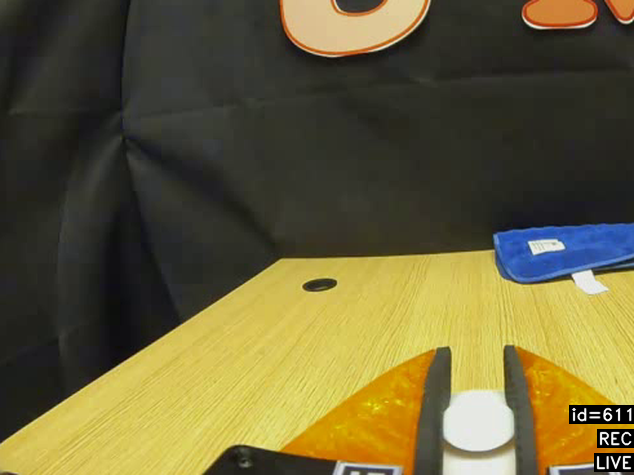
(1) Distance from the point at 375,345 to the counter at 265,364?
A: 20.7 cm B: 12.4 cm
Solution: B
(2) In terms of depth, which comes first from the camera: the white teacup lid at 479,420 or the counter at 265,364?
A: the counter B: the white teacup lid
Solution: B
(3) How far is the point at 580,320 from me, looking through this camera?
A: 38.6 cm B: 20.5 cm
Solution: A
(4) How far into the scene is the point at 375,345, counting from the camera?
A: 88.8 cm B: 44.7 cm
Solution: B
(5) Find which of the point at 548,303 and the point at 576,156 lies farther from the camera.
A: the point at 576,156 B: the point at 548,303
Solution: A
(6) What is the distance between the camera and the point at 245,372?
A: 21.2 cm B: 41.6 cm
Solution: B
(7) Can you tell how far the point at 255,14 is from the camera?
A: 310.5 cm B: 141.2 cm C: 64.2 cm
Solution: C
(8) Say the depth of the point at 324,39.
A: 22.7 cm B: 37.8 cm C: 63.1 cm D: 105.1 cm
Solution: C
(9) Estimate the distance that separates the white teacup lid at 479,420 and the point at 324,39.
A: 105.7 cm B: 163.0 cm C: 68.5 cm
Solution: C
